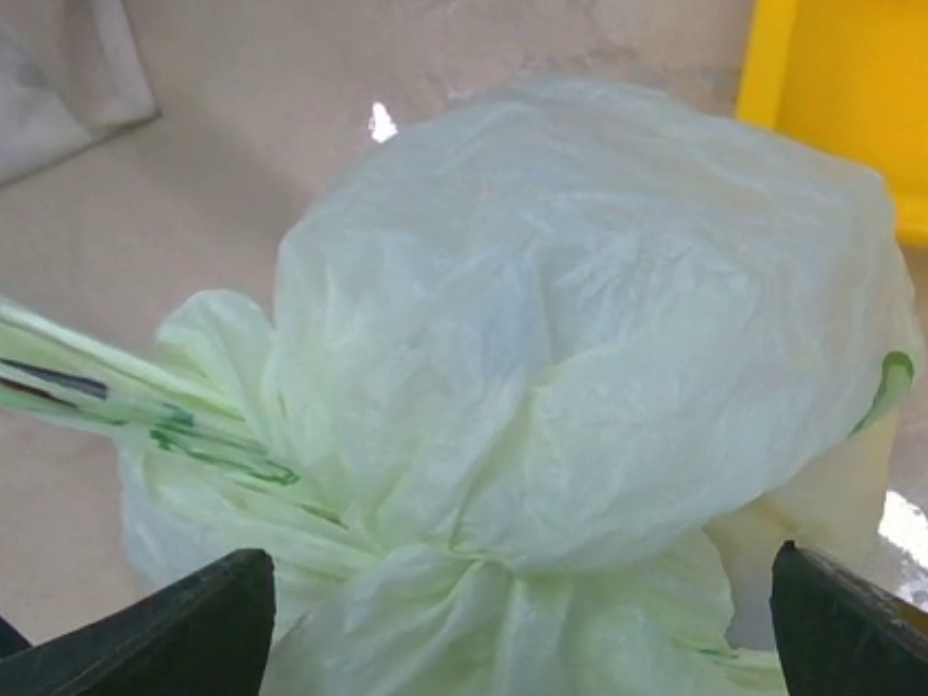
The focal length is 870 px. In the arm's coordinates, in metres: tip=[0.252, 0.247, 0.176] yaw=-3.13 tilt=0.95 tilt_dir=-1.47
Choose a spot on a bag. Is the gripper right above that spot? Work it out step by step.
Bag: pixel (589, 354)
Spot straight below the gripper: (518, 565)
Offset right in the image ≈ 0.012 m
Offset up in the image ≈ 0.035 m
Image right, in the arm's axes = (cos(yaw), sin(yaw)) = (cos(-3.13), sin(-3.13)) = (-1.000, -0.012)
Image up, in the arm's axes = (-sin(yaw), cos(yaw)) = (0.012, -1.000)
Move = offset right · image right + offset up · image up = 0.012 · (-1.000, -0.012) + 0.035 · (0.012, -1.000) = (-0.012, -0.035) m
Target = tip + move = (0.252, 0.247) + (-0.012, -0.035) = (0.240, 0.212) m
Length of the move = √((-0.012)² + (-0.035)²) = 0.037 m
Lined up (within 0.02 m)? 0.037 ≥ 0.02, so no
